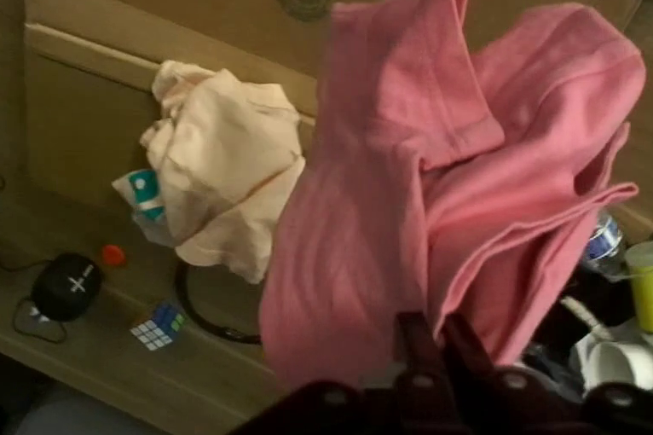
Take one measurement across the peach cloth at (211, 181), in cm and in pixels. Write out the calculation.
True size ≈ 16.3 cm
Edges: (189, 263), (240, 81)
Size in the image = sqrt((240 - 189)^2 + (263 - 81)^2) = 189 px
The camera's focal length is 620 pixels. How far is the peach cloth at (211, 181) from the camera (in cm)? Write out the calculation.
Depth = focal length * true size / size in the image = 620 * 16.3 / 189 = 53.5 cm
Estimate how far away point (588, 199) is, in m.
0.160
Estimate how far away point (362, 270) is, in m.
0.170
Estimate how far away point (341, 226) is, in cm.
17.6
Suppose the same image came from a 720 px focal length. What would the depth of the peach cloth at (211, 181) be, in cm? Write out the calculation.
Depth = focal length * true size / size in the image = 720 * 16.3 / 189 = 62.1 cm
